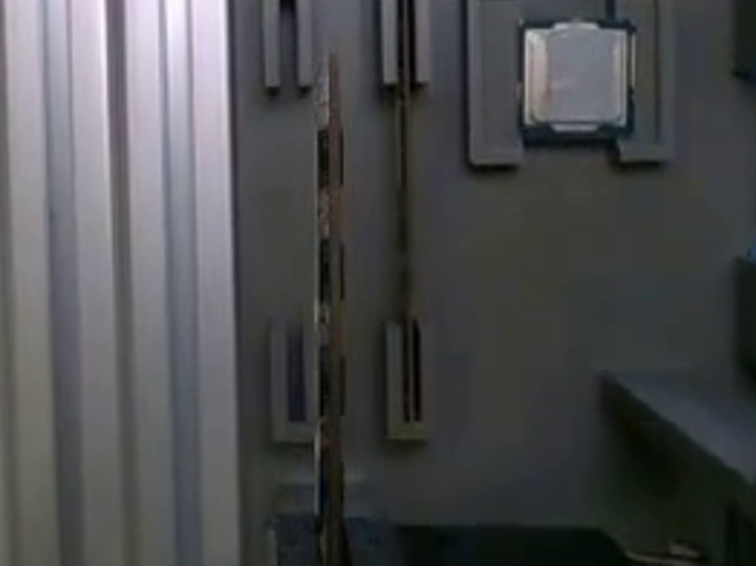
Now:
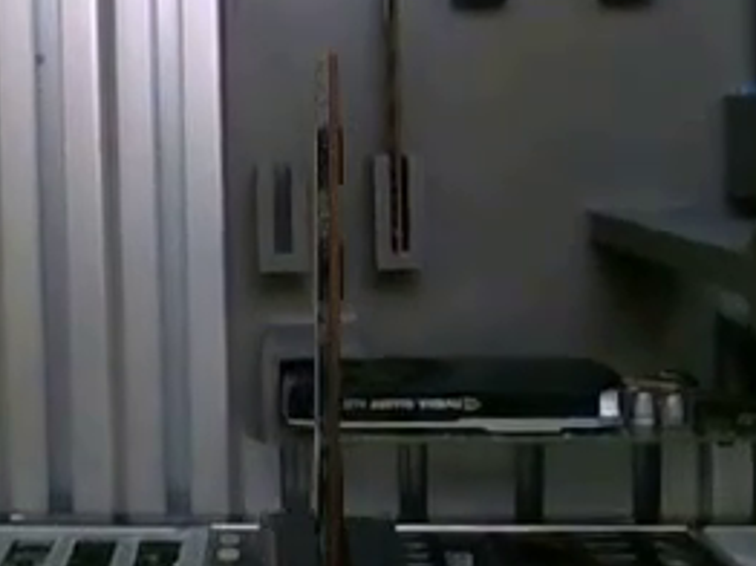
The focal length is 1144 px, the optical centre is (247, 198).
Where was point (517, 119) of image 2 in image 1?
[528, 281]
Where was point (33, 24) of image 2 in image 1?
[47, 182]
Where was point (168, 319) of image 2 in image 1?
[181, 473]
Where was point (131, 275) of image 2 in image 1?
[144, 430]
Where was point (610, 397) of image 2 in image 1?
out of view
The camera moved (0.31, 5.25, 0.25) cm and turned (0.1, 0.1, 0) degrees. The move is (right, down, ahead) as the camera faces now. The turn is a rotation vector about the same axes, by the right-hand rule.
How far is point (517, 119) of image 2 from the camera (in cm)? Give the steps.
Match in image 1: (528, 281)
Lens distortion: small
Without the rotation = (528, 281) rotated by (-0.1, -0.1, 0) degrees = (526, 283)
Parallax in y = 283 - 119 = 164 px
Pixels from centre = 283 - 198 = 85 px
Depth = (focal length × move down - pixels from centre × move ahead) / parallax = (1144 × 5.25 - 85 × 0.25) / 164 = (6006 - 21.25) / 164 = 5984.75 / 164 = 36.5 cm
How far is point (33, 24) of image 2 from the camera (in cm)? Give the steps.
Match in image 1: (47, 182)
Lens distortion: small
Without the rotation = (47, 182) rotated by (-0.1, -0.1, 0) degrees = (45, 184)
Parallax in y = 184 - 24 = 160 px
Pixels from centre = 184 - 198 = -14 px
Depth = (focal length × move down - pixels from centre × move ahead) / parallax = (1144 × 5.25 - (-14) × 0.25) / 160 = (6006 - (-3.5)) / 160 = 6009.5 / 160 = 37.6 cm
